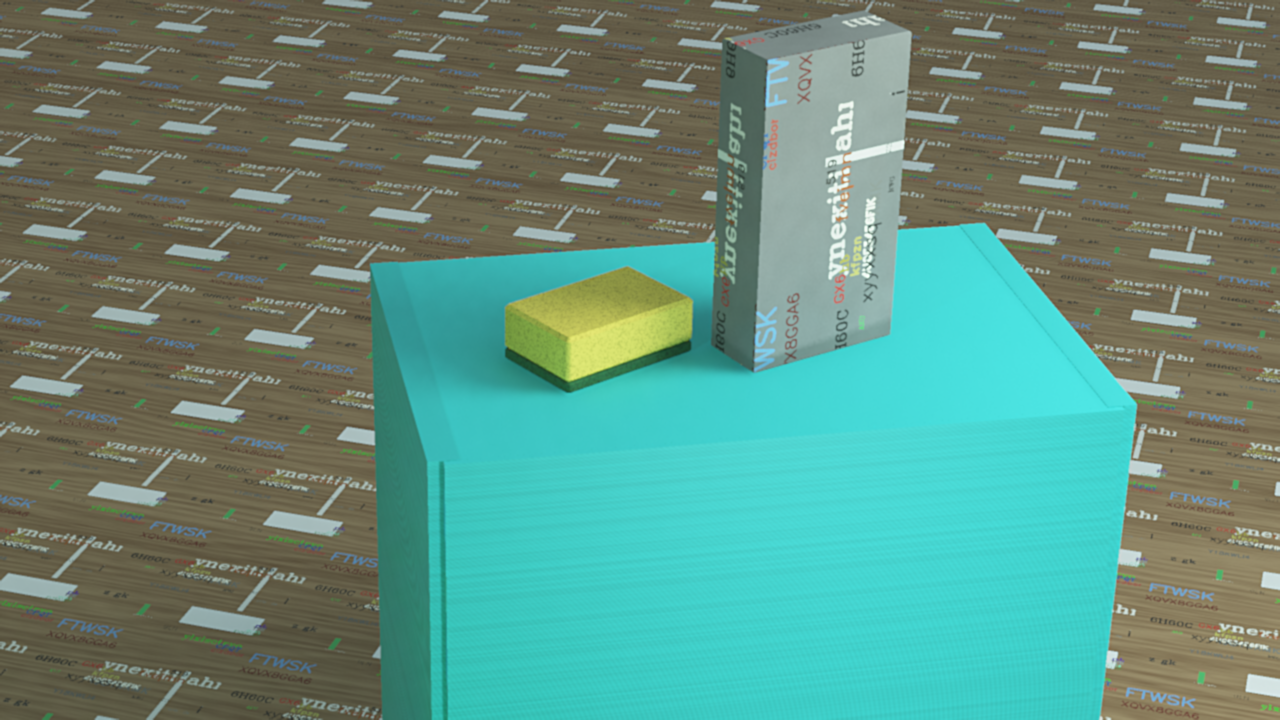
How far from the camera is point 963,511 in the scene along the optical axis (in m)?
1.353

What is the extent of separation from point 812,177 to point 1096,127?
69.82 inches

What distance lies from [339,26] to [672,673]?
6.857 ft

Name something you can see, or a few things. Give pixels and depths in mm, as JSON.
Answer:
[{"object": "sponge", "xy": [598, 328], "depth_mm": 1348}]

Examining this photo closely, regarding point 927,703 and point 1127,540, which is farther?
point 1127,540

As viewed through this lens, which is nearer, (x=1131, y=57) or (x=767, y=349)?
(x=767, y=349)

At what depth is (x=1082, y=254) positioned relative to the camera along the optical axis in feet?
8.898

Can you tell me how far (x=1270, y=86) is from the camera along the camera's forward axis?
3192 mm

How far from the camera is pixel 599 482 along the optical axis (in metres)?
1.299

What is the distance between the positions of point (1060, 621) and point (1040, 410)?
0.421ft

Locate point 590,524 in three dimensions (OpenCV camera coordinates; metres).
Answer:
(-0.025, 0.083, 1.309)

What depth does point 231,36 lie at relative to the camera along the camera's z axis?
327.9cm

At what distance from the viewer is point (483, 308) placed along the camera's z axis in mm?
1442

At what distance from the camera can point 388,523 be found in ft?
4.910

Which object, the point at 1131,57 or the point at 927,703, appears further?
the point at 1131,57

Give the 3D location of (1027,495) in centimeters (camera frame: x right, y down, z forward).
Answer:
(20.3, 7.1, 135.7)

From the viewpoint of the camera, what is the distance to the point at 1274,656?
6.609ft

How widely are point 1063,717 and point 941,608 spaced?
109mm
